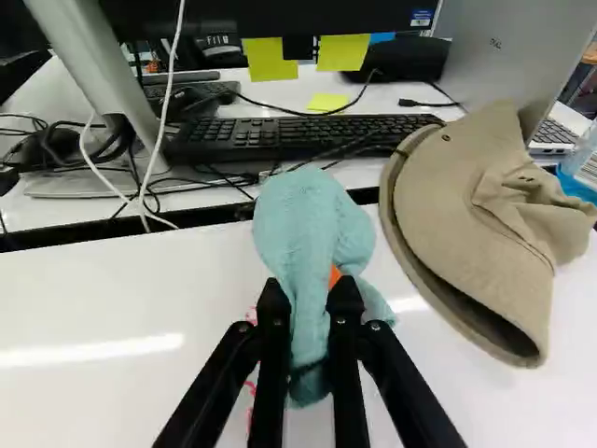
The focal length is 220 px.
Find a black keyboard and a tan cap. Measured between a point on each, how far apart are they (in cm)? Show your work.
Black keyboard: at (206, 139), depth ≈ 30.7 cm
Tan cap: at (479, 224), depth ≈ 22.1 cm
Gap across the image ≈ 33.4 cm
Depth gap = 30.7 − 22.1 = 8.6 cm
Total distance = √(gap across the image² + depth gap²) = √(33.4² + 8.6²) = 34.5 cm
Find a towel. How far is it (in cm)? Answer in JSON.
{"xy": [310, 228], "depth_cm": 13.1}
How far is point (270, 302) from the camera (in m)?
0.121
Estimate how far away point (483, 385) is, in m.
0.156
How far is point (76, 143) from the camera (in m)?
0.340
